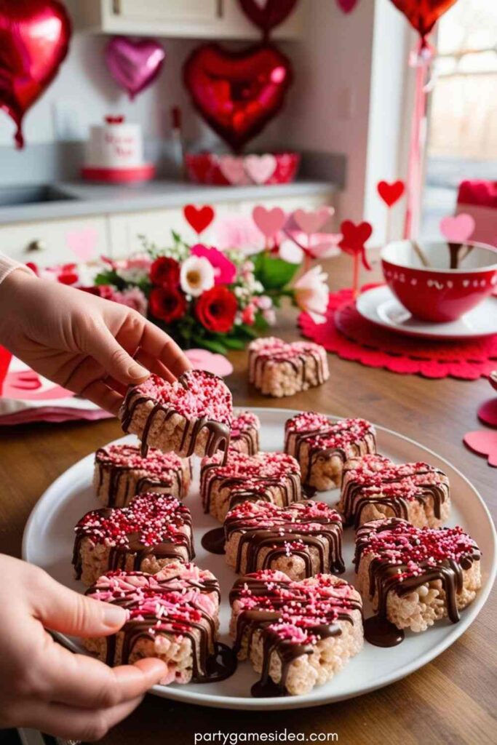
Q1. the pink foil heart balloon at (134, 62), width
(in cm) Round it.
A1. 24 centimeters

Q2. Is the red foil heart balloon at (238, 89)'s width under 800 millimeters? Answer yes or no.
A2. yes

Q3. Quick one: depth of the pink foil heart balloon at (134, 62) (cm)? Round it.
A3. 456 centimeters

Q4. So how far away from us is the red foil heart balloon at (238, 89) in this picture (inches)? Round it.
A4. 182 inches

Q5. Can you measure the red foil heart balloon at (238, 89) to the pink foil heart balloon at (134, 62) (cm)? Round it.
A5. 45 centimeters

